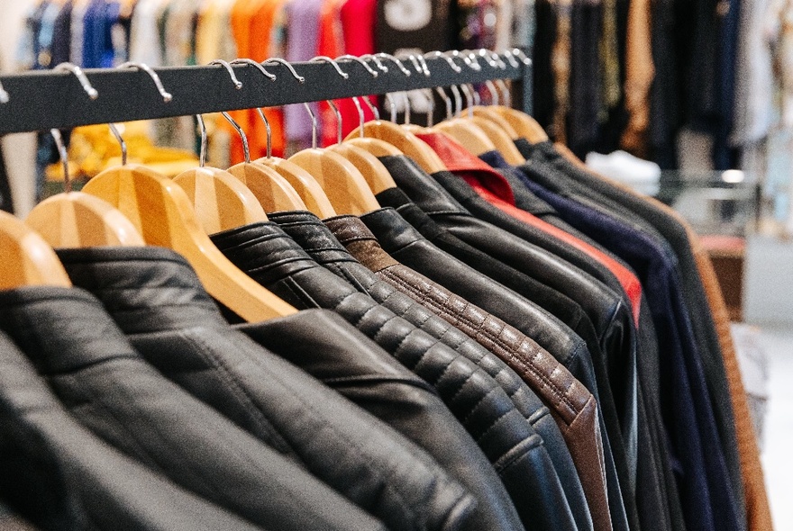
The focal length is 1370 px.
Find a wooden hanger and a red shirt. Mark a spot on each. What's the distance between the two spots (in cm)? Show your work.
Wooden hanger: at (184, 237), depth ≈ 102.7 cm
Red shirt: at (507, 206), depth ≈ 140.8 cm
Difference across the image ≈ 27.7 cm
Depth difference = 140.8 - 102.7 = 38.1 cm
Total distance = sqrt(difference across the image^2 + depth difference^2) = sqrt(27.7^2 + 38.1^2) = 47.1 cm
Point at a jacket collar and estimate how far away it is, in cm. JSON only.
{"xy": [142, 288], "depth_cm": 91.3}
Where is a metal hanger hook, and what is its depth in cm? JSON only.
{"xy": [62, 158], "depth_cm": 98.8}
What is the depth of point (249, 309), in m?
1.003
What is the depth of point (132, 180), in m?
1.042
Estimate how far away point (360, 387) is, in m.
0.935
